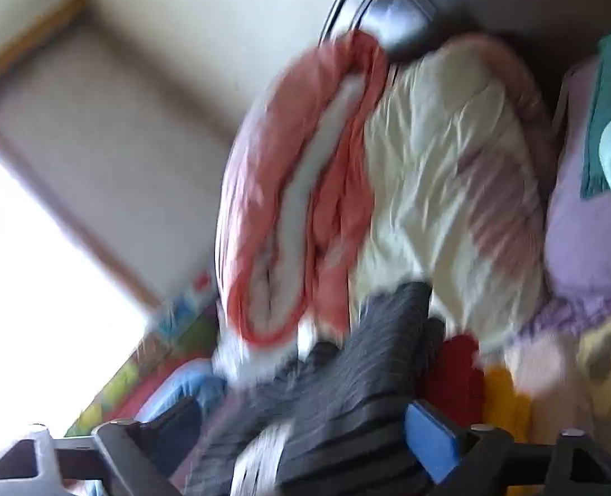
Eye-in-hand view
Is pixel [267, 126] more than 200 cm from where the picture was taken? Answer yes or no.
No
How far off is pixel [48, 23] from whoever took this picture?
158 cm
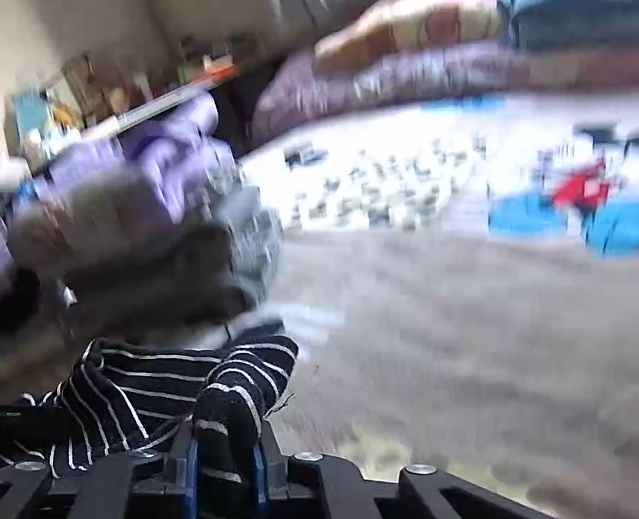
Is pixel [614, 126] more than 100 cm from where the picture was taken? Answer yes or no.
No
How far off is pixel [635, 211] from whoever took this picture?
43 cm
